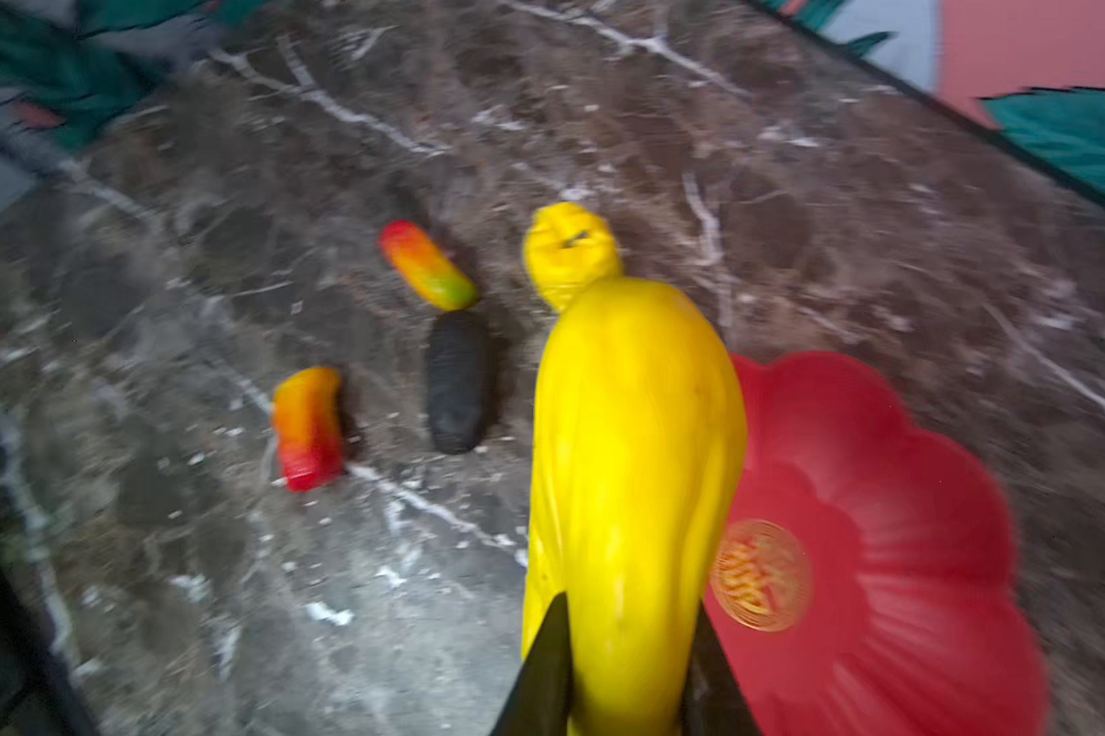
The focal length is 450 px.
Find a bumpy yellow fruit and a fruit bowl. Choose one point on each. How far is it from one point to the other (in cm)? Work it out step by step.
Bumpy yellow fruit: at (569, 246), depth ~ 28.9 cm
Fruit bowl: at (879, 641), depth ~ 26.5 cm
Difference in the image plane ~ 29.2 cm
Depth difference = 28.9 - 26.5 = 2.4 cm
Straight-line distance = sqrt(difference in the image plane**2 + depth difference**2) = sqrt(29.2**2 + 2.4**2) = 29.3 cm
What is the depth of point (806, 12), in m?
0.408
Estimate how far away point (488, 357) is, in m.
0.304
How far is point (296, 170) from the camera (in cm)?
39.0
